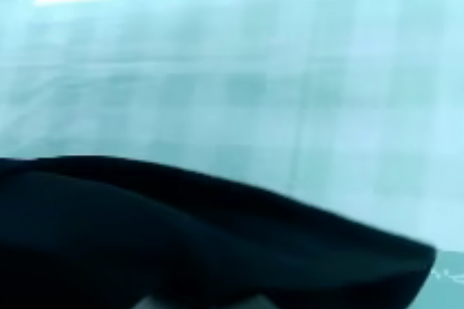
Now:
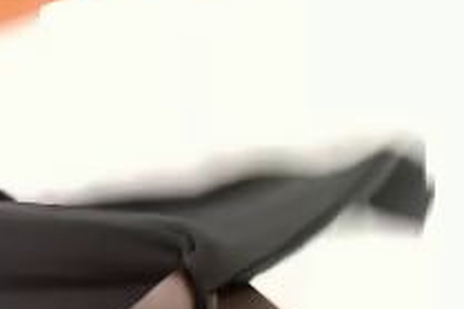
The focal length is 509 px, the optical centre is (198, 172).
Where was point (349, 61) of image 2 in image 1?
out of view
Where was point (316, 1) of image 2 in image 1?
out of view
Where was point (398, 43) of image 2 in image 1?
out of view
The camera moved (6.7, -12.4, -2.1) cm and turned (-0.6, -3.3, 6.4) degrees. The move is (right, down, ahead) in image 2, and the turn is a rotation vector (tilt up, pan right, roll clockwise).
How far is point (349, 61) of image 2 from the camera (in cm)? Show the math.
In image 1: out of view, so can't triangulate
Depth by eye: about 44.9 cm
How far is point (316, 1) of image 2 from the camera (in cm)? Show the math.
In image 1: out of view, so can't triangulate
Depth by eye: about 46.6 cm
